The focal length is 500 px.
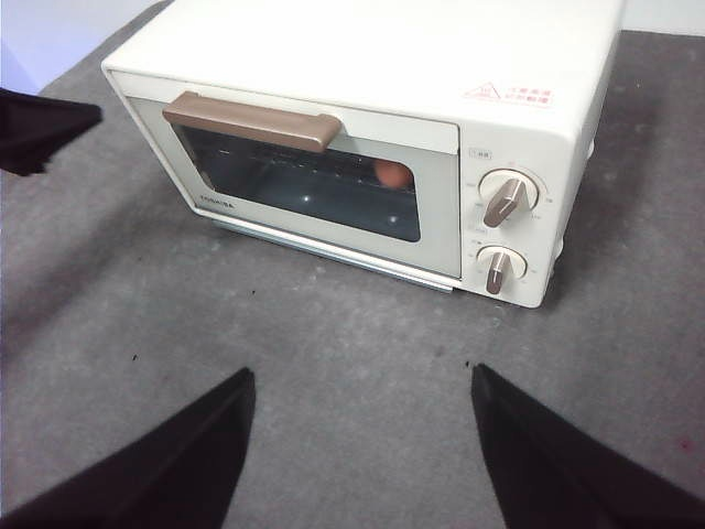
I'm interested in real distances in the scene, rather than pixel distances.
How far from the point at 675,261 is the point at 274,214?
1.190ft

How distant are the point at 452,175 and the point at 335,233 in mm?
154

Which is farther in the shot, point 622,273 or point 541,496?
point 622,273

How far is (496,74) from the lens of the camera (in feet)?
0.992

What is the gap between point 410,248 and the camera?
413 millimetres

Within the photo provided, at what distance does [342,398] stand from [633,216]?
32.1 centimetres

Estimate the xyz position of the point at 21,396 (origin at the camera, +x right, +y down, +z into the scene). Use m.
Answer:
(-0.312, 0.123, 0.457)

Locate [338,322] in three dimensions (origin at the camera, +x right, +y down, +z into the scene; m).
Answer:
(-0.021, 0.054, 0.453)

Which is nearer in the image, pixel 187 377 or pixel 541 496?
pixel 541 496

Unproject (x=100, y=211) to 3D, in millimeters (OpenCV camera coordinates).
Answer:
(-312, -62, 599)

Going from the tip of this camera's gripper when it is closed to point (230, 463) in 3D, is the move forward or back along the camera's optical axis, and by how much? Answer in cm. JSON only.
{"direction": "back", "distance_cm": 1.9}

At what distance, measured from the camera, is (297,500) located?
0.365 metres

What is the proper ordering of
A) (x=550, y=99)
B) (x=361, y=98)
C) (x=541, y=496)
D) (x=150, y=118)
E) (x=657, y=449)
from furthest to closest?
(x=150, y=118), (x=657, y=449), (x=361, y=98), (x=550, y=99), (x=541, y=496)

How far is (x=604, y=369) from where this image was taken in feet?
1.276

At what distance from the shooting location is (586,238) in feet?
1.526

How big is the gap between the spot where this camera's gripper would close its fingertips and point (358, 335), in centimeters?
32.0

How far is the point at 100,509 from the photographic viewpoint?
6.7 cm

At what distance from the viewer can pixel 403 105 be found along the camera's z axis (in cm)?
30.0

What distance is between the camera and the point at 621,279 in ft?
1.425

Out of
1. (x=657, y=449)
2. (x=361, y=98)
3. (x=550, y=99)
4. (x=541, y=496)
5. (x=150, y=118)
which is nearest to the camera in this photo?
(x=541, y=496)

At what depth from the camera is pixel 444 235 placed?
0.379m

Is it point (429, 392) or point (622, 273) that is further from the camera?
point (622, 273)

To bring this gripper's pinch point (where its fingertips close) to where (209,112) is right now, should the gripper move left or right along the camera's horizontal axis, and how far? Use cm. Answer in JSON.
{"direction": "left", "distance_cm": 10.8}

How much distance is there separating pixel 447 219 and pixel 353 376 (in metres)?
0.156

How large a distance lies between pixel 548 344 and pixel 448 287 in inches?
3.63

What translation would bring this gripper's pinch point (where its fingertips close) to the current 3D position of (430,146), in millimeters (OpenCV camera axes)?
(42, -103, 189)

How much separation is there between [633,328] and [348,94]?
294 mm
